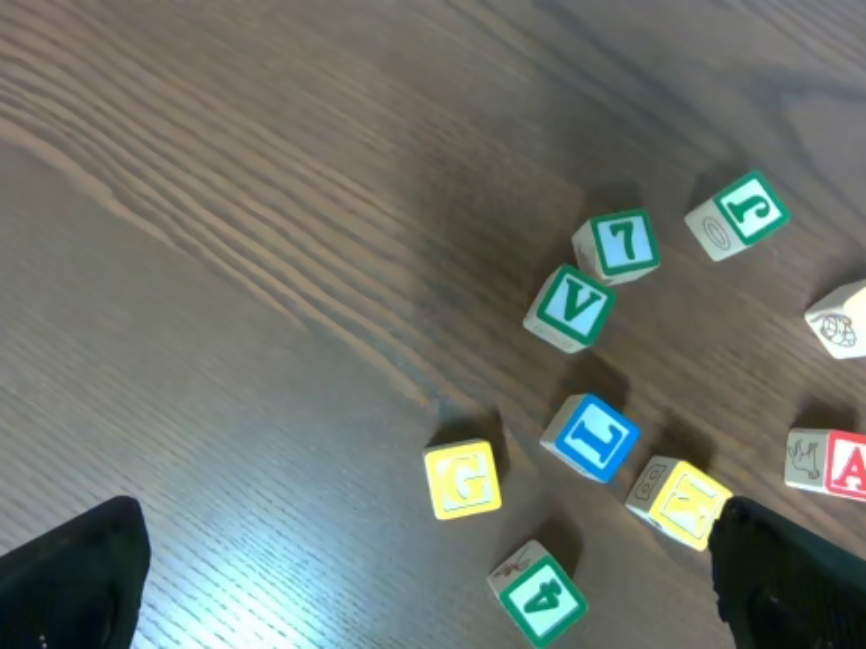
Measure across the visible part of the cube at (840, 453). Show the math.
True size ≈ 3.0 cm
Edges: (831, 494), (845, 431)
Apparent size = √((845 - 831)² + (494 - 431)²) = 65 px
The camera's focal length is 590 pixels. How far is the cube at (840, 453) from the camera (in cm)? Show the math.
Depth = focal length × true size / apparent size = 590 × 3.0 / 65 = 27.2 cm
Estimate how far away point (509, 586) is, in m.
0.26
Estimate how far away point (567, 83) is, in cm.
32.5
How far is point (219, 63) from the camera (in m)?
0.32
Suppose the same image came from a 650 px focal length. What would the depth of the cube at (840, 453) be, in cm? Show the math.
Depth = focal length × true size / apparent size = 650 × 3.0 / 65 = 30.0 cm
